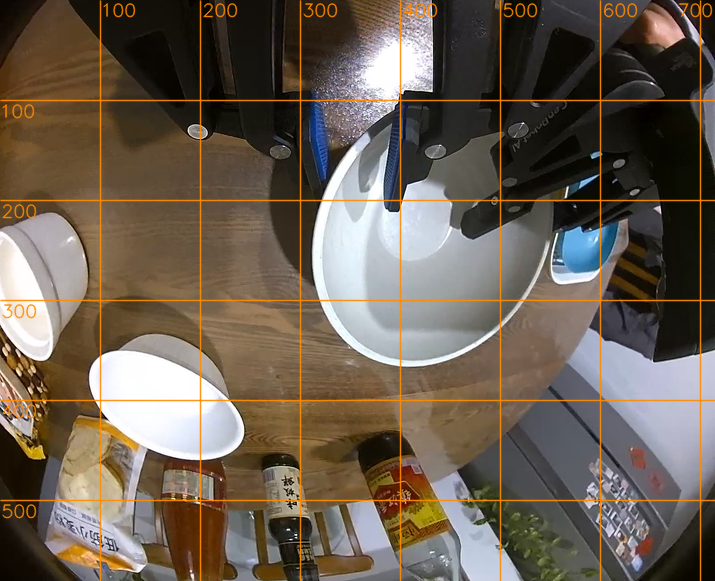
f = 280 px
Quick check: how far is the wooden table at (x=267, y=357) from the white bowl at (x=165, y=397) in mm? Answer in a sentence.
The straight-line distance between the wooden table at (x=267, y=357) and the white bowl at (x=165, y=397) is 102 mm.
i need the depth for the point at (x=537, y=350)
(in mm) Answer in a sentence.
The camera sees the point at (x=537, y=350) at a depth of 307 mm.
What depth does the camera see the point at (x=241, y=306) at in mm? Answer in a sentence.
In this image, the depth of the point at (x=241, y=306) is roughly 167 mm.
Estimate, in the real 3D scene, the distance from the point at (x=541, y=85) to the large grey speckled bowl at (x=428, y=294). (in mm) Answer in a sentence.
A straight line from the point at (x=541, y=85) to the large grey speckled bowl at (x=428, y=294) would be 144 mm long.
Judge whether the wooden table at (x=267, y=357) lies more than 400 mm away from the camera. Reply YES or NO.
NO
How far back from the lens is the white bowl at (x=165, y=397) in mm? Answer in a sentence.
Along the camera's viewing axis, the white bowl at (x=165, y=397) is 168 mm out.
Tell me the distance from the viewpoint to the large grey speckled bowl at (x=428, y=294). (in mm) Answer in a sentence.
From the look of it, the large grey speckled bowl at (x=428, y=294) is 178 mm from the camera.
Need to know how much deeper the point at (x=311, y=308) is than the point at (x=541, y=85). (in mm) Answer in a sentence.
Behind the point at (x=541, y=85), at a greater camera distance, sits the point at (x=311, y=308), by 132 mm.
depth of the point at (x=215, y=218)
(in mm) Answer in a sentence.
The distance between the lens and the point at (x=215, y=218) is 139 mm.
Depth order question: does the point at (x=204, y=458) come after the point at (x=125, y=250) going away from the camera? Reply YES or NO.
YES
